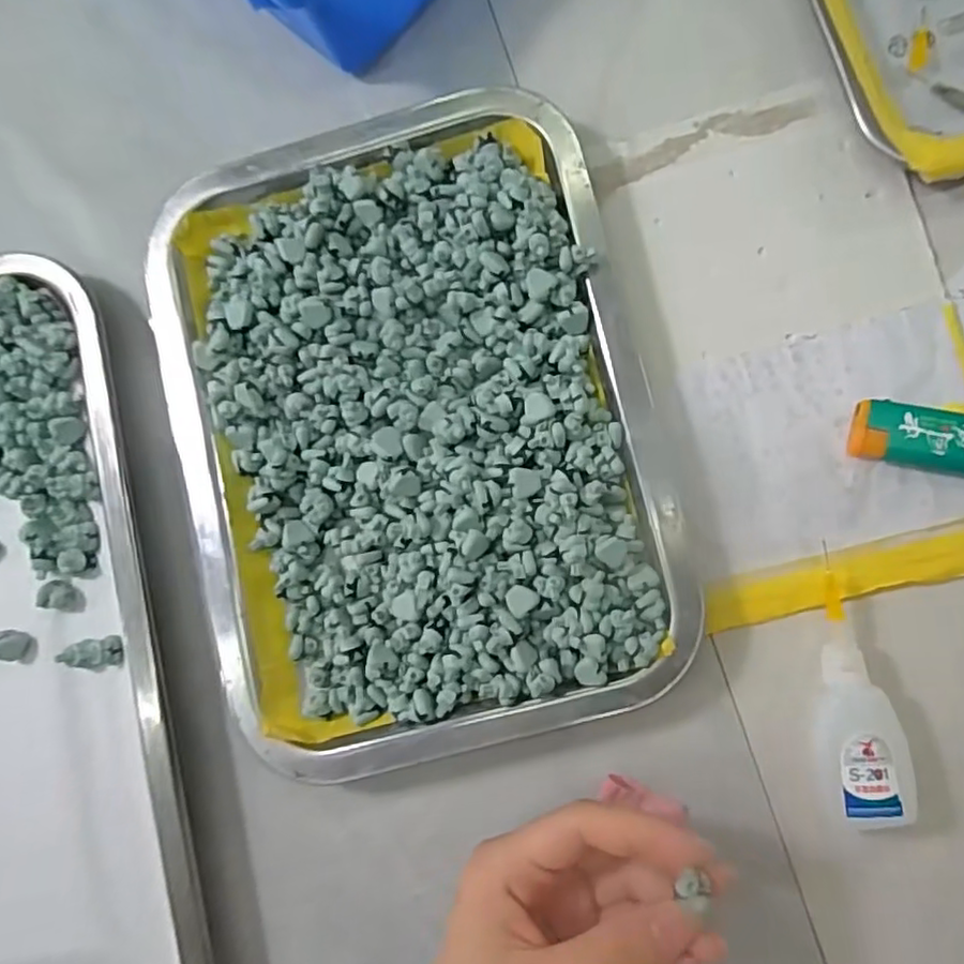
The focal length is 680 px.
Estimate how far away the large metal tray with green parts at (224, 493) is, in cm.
28.1
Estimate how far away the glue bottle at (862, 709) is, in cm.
26.0
